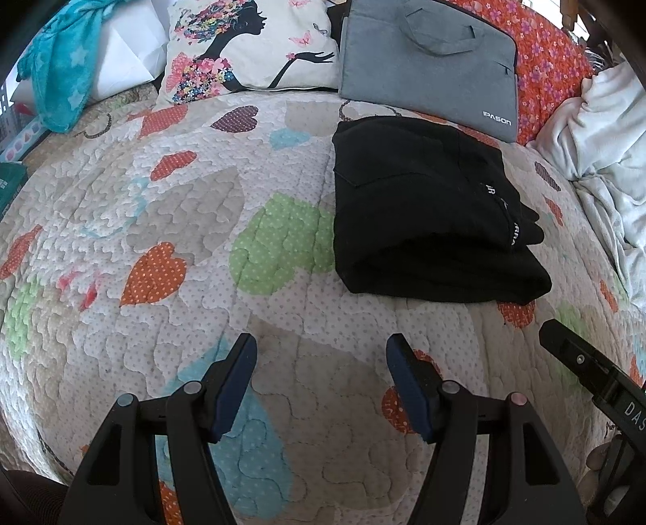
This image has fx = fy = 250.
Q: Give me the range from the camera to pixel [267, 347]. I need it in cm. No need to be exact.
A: 13 centimetres.
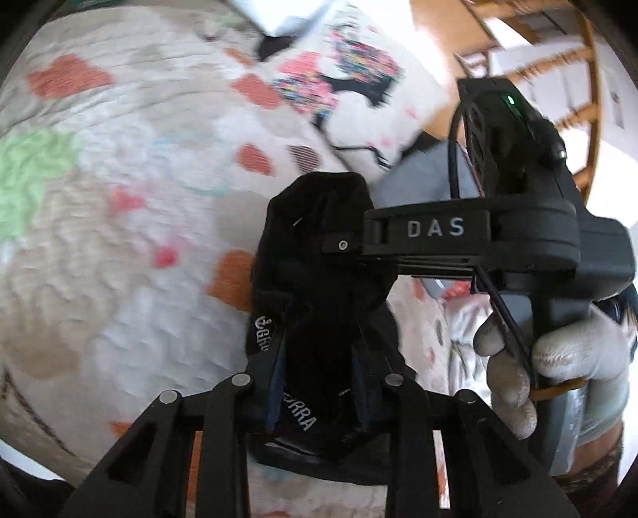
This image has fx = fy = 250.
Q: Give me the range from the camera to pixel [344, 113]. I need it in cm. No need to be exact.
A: 41 centimetres.
